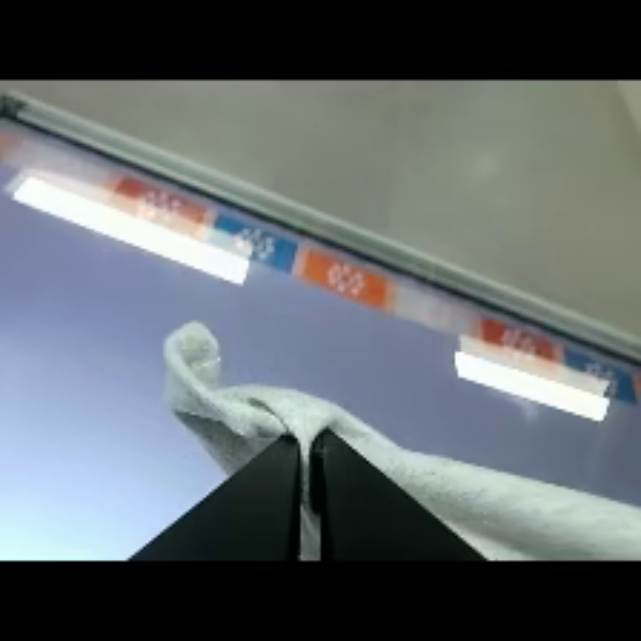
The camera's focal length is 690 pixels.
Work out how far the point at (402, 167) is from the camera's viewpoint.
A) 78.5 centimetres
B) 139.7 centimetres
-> A) 78.5 centimetres
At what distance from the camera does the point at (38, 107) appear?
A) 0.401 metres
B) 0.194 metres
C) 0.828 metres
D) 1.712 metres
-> C) 0.828 metres
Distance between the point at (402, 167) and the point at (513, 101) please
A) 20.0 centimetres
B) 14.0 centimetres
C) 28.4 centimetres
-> B) 14.0 centimetres
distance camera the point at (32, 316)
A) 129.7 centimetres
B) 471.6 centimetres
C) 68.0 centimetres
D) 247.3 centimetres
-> C) 68.0 centimetres
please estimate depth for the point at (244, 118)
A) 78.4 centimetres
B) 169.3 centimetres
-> A) 78.4 centimetres
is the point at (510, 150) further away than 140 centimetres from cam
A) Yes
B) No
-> B) No
